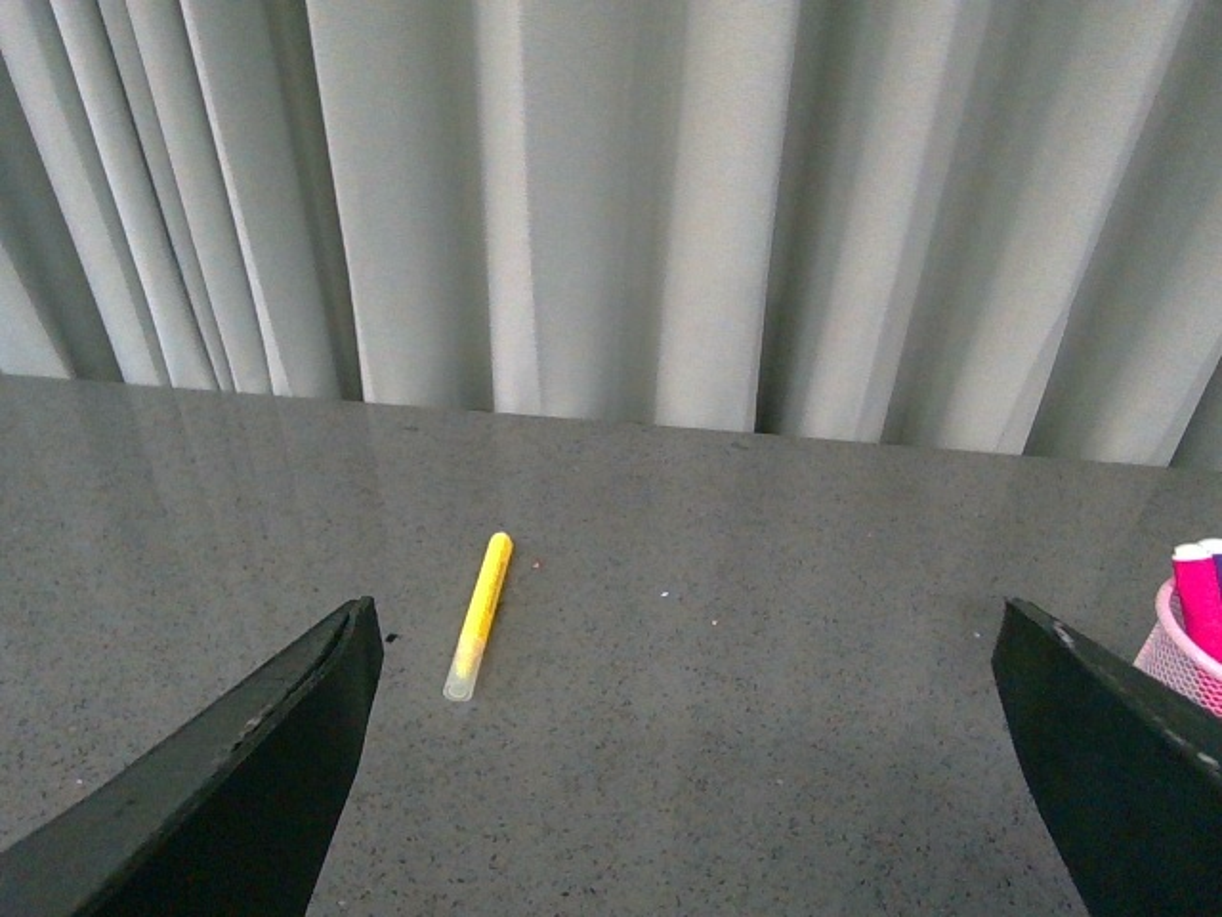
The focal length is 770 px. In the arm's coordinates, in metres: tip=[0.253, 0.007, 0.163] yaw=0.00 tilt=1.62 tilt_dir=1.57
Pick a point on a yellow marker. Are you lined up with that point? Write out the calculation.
Yellow marker: at (480, 612)
Going straight down, the gripper lands: below the image
Gap right in the image ≈ -0.077 m
Gap up in the image ≈ 0.275 m
Image right, in the arm's axes = (cos(yaw), sin(yaw)) = (cos(0.00), sin(0.00)) = (1.000, 0.000)
Image up, in the arm's axes = (-sin(yaw), cos(yaw)) = (0.000, 1.000)
Move = gap right · image right + gap up · image up = -0.077 · (1.000, 0.000) + 0.275 · (0.000, 1.000) = (-0.077, 0.275) m
New position = tip + move = (0.253, 0.007) + (-0.077, 0.275) = (0.176, 0.282) m
Distance to move = √((-0.077)² + 0.275²) = 0.286 m
Lined up (within 0.02 m)? 0.286 ≥ 0.02, so no
